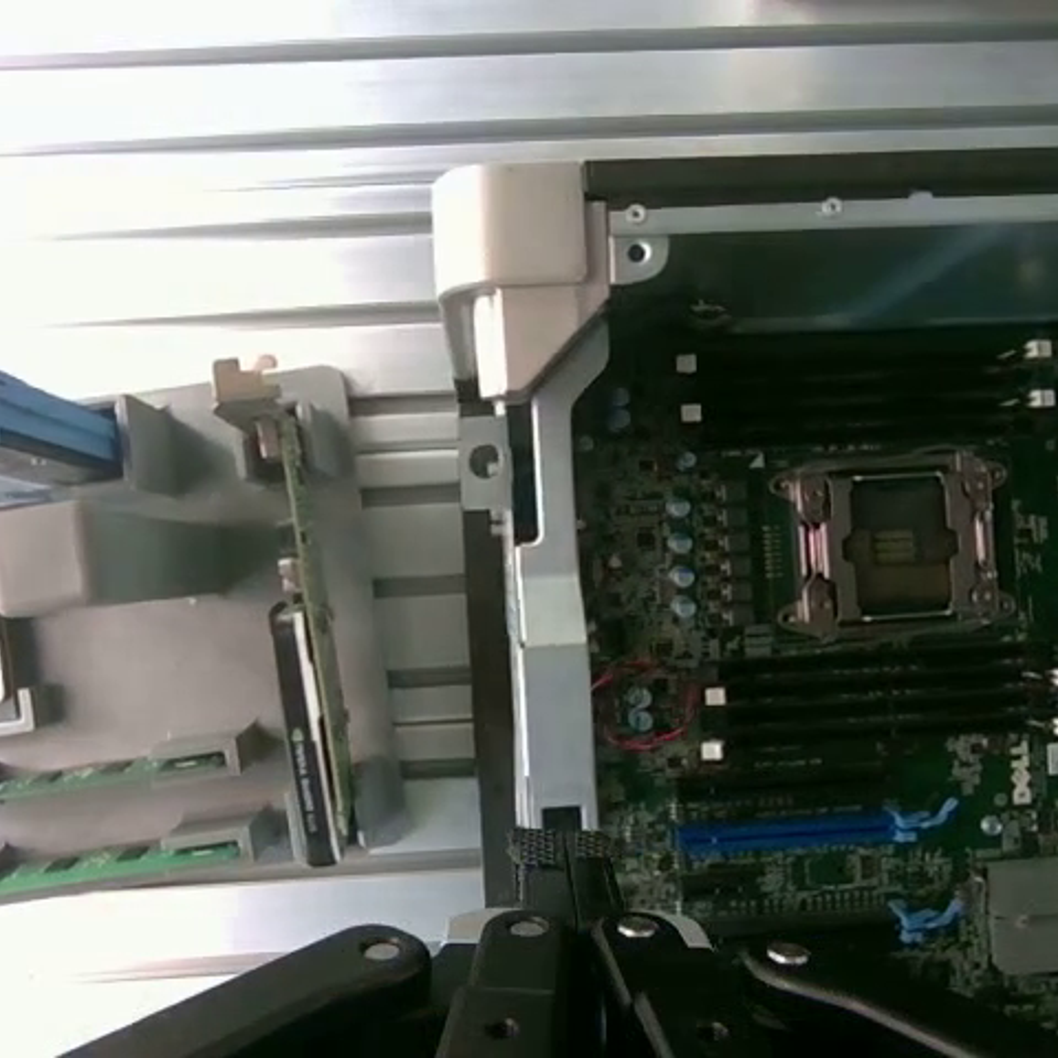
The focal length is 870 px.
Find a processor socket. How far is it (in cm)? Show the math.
Position in the image: (895, 530)
Edges: (798, 550), (992, 537)
Size in the image = √((992 − 798)² + (550 − 537)²) = 194 px
Physical size ≈ 8.3 cm
Distance from the camera = focal length × physical size ÷ size in the image = 870 × 8.3 ÷ 194 = 37.2 cm
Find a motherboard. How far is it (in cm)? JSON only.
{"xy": [900, 574], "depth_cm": 36.4}
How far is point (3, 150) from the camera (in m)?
0.381
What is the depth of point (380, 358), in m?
0.383
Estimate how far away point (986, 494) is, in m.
0.364
